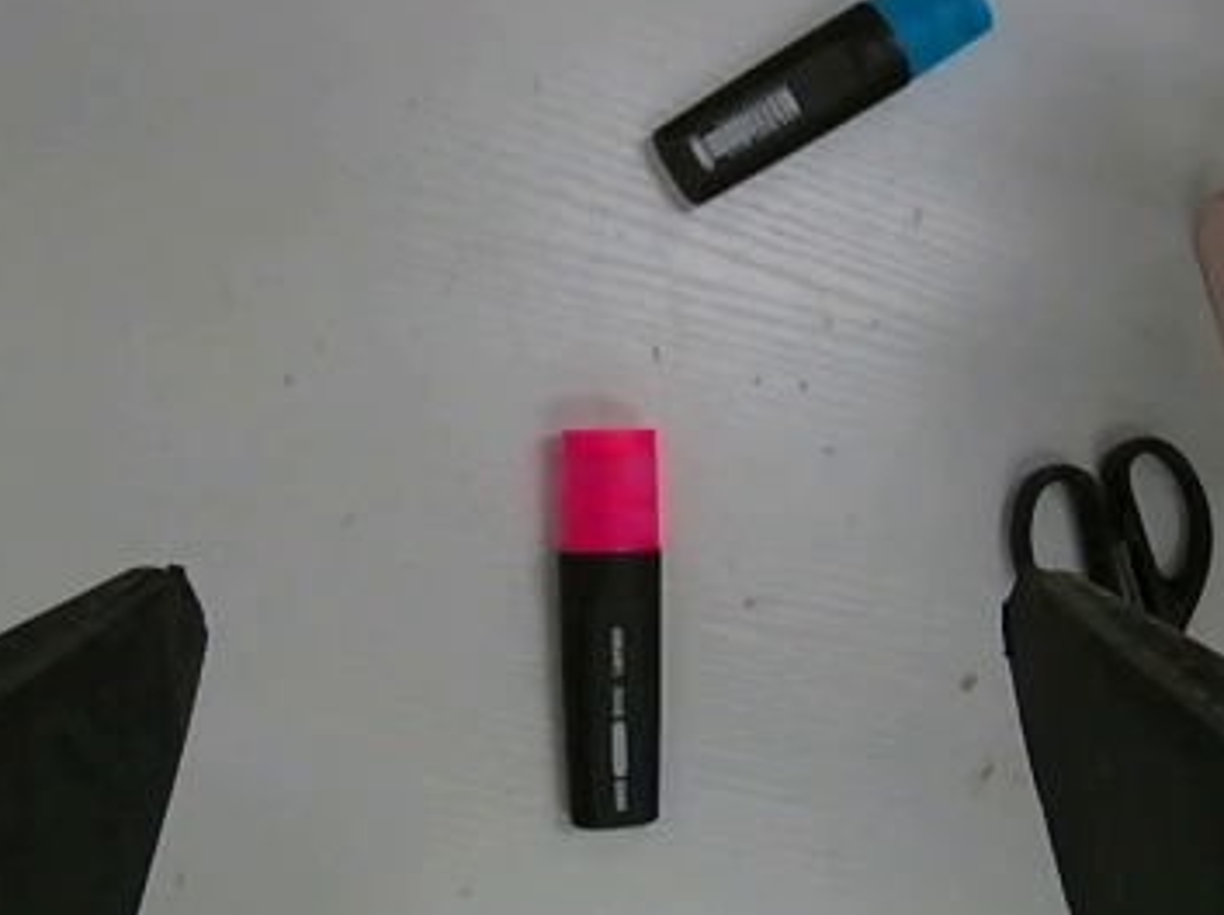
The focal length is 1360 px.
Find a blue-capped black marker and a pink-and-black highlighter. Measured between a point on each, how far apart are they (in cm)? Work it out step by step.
Blue-capped black marker: at (889, 39), depth: about 37.6 cm
Pink-and-black highlighter: at (612, 466), depth: about 35.1 cm
Difference across the image: about 14.1 cm
Depth difference = 37.6 - 35.1 = 2.5 cm
Distance = sqrt(difference across the image^2 + depth difference^2) = sqrt(14.1^2 + 2.5^2) = 14.3 cm
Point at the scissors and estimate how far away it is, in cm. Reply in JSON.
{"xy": [1118, 552], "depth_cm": 39.8}
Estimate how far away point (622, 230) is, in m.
0.370
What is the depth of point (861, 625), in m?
0.383
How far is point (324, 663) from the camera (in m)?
0.345
